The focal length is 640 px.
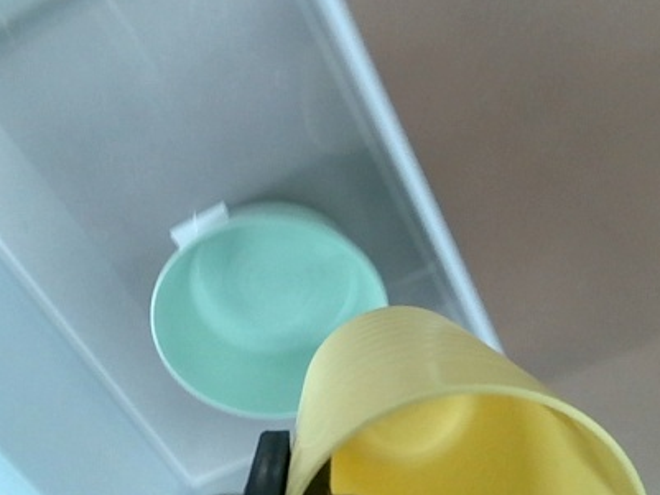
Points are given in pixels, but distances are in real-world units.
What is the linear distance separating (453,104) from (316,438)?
225mm

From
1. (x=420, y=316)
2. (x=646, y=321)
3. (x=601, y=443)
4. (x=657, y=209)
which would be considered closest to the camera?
(x=601, y=443)

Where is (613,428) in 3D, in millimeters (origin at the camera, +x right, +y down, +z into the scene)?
(189, 121, 427)

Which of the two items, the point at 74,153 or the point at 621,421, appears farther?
the point at 621,421

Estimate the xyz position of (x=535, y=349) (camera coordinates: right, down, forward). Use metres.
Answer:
(0.128, 0.063, 0.397)

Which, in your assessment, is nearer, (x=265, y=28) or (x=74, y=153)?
(x=265, y=28)

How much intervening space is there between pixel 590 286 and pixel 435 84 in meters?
0.157

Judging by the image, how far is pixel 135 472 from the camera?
406 millimetres

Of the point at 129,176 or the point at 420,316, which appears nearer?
the point at 420,316

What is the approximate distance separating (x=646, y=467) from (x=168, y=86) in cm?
40.1

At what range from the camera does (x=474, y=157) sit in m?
0.341

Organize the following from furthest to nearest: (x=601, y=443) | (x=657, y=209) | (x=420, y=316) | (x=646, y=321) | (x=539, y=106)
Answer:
(x=646, y=321) → (x=657, y=209) → (x=539, y=106) → (x=420, y=316) → (x=601, y=443)

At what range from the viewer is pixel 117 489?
1.266ft

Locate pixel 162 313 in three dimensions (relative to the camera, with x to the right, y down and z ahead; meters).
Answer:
(-0.095, 0.037, 0.363)

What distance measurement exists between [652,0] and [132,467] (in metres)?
0.397

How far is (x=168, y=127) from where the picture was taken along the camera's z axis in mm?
330

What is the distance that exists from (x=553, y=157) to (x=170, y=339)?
239 millimetres

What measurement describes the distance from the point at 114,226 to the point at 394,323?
0.216 metres

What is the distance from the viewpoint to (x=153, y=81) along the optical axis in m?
0.319

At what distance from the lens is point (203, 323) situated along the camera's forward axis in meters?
0.384

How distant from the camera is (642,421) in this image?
1.395ft

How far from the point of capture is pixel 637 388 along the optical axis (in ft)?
1.353

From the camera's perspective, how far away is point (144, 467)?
1.359 feet
